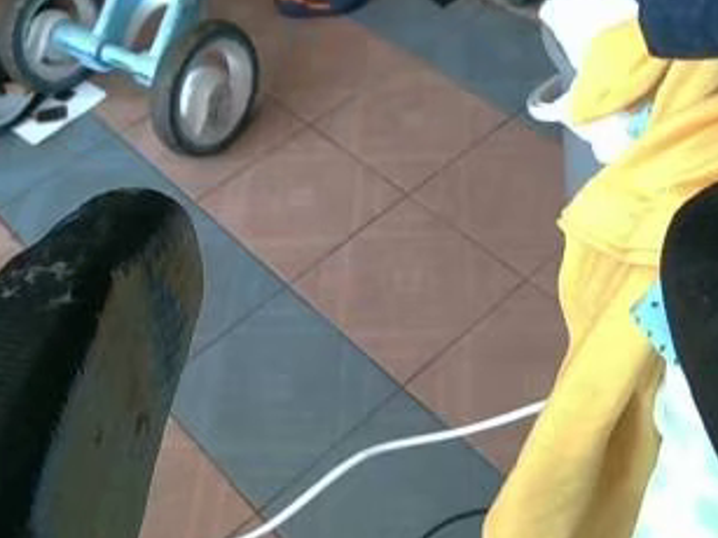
Along the viewing direction, how far away is the surface at (5, 17) (millimeters)?
=> 1269 mm
Between the surface at (167, 288) and the hanging yellow cloth at (613, 398), how far is it (millimeters)?
=> 242 mm
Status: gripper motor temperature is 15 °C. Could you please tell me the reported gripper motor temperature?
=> The reported gripper motor temperature is 15 °C.
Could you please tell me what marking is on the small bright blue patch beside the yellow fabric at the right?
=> The bright blue patch has small dark dots on it.
Give me the depth of the hanging yellow cloth at (613, 398). I need it in millimeters.
=> 311 mm
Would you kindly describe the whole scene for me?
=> The camera looks down at a tiled floor, with dark gripper fingers at the left and right edges. Yellow fabric and some other cloth are on the right, and a light blue frame with wheels stands at the upper left. A white cable runs across the floor near the bottom.
is the surface at (356, 429) behind the surface at (167, 288) depth-wise
=> yes
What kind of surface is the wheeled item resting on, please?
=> It is resting on a floor of reddish-brown and blue-grey tiles.
